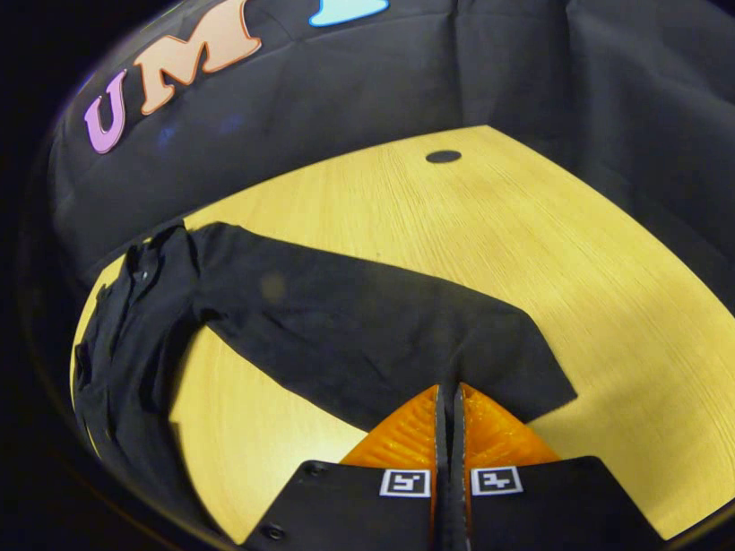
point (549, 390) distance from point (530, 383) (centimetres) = 1.2
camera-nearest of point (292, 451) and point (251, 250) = point (292, 451)
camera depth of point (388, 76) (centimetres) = 47.6
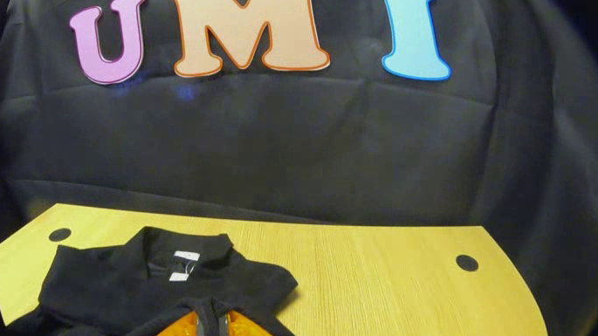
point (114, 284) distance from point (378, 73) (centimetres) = 67.6
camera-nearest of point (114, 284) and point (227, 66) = point (114, 284)
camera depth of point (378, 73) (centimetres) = 60.0
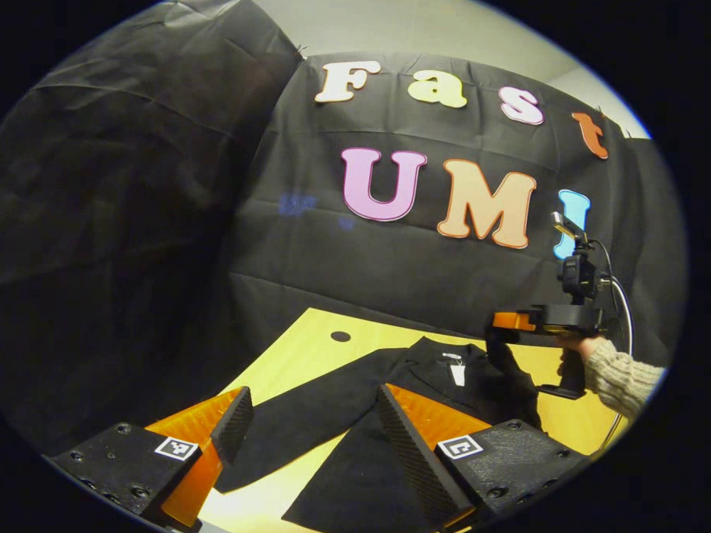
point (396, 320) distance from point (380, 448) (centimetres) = 62.7
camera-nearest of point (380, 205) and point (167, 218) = point (167, 218)
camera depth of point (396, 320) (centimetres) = 88.0
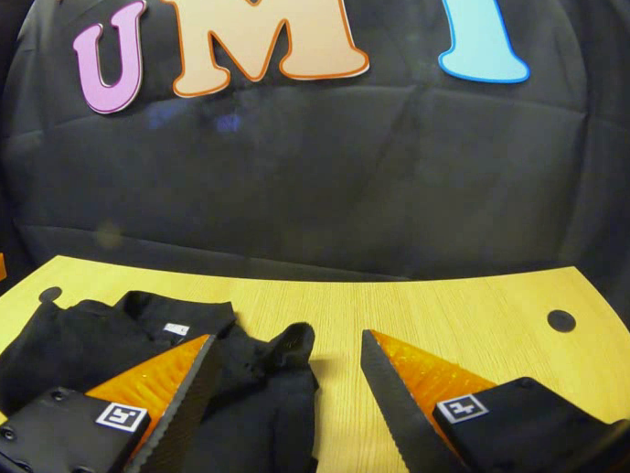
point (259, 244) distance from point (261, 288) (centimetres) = 16.6
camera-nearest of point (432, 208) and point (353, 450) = point (353, 450)
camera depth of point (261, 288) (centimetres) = 44.2
